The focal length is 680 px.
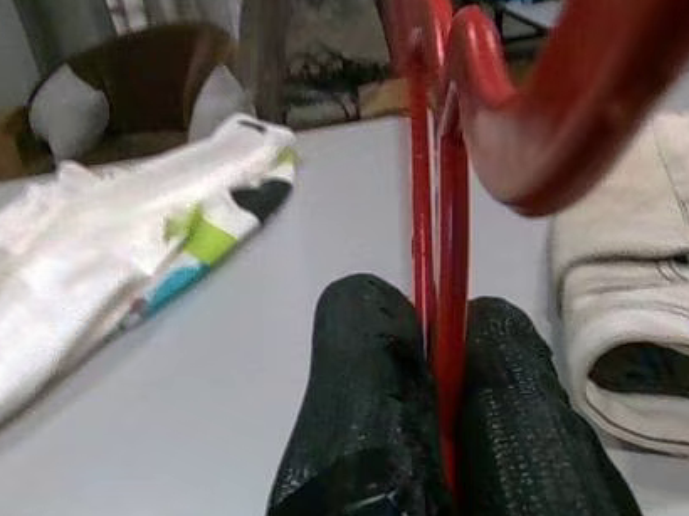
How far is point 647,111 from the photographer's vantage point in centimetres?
4.7

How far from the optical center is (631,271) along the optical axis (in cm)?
31.7

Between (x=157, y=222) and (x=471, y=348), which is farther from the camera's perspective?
(x=157, y=222)

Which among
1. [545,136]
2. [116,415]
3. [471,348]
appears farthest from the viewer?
[116,415]

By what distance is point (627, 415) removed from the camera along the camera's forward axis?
0.253m

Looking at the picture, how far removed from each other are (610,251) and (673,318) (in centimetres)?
9.1

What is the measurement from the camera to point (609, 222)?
0.386 metres

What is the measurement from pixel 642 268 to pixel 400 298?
0.266m

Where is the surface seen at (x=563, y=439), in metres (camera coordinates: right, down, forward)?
(0.021, 0.017, 0.064)

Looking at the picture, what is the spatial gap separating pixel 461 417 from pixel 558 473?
0.52 inches

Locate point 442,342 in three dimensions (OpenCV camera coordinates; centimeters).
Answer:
(1.1, 1.0, 7.7)

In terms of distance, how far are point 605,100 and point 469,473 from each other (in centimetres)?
3.7

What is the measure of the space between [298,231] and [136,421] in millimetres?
215

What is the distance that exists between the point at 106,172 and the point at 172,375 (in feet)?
1.345

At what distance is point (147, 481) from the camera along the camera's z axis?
29.2 cm

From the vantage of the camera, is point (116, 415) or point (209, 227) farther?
point (209, 227)

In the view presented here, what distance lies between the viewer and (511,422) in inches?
2.59

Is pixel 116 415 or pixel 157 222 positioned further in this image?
pixel 157 222

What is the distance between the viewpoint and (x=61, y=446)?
1.026 ft

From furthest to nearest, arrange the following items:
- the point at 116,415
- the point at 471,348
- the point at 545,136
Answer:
the point at 116,415 → the point at 471,348 → the point at 545,136

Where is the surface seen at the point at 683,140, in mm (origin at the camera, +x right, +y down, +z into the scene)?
(252, -88, 491)

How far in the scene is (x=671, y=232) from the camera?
0.351 meters

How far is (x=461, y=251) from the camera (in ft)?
0.256
